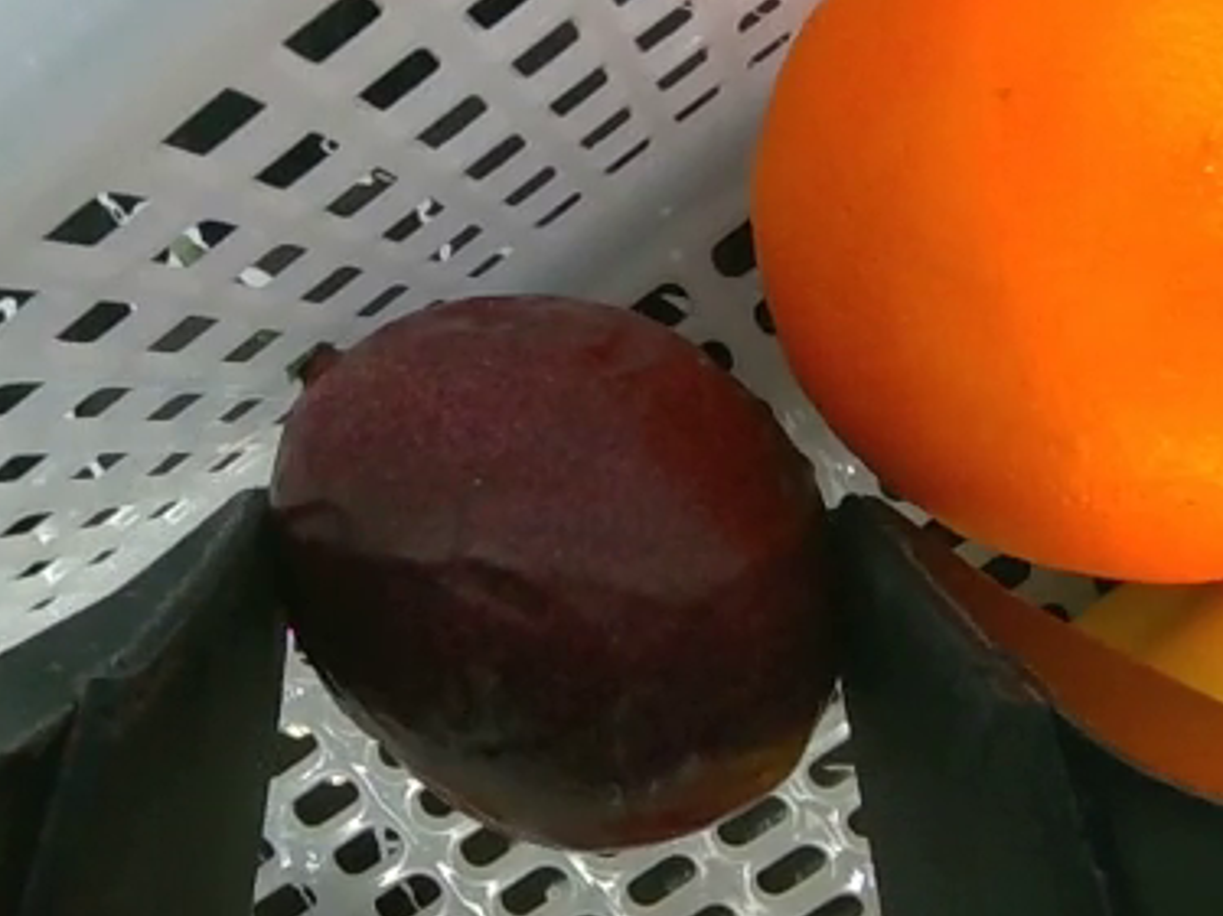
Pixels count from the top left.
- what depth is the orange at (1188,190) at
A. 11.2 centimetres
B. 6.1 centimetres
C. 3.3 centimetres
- A
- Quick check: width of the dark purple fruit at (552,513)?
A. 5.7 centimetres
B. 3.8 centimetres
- A
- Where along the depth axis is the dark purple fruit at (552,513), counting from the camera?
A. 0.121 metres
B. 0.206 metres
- A
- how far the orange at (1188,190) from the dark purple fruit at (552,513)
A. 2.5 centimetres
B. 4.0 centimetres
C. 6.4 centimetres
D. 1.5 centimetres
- C
